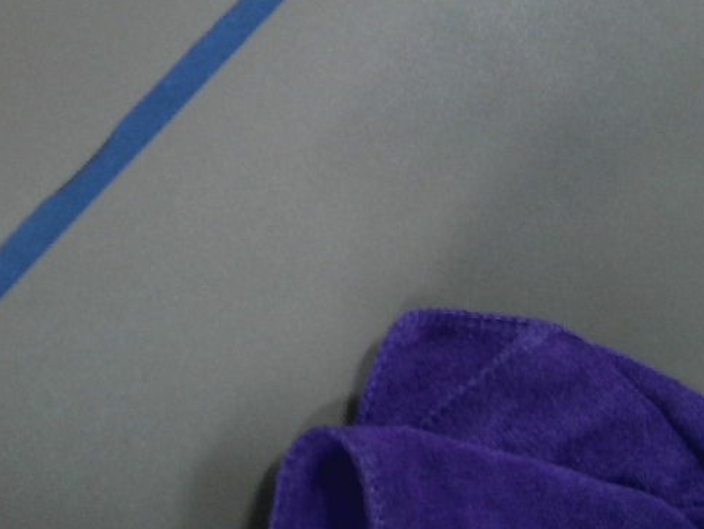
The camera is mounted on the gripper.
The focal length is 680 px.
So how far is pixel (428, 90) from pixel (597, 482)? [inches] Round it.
5
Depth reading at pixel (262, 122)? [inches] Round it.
8
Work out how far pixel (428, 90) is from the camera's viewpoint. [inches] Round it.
8
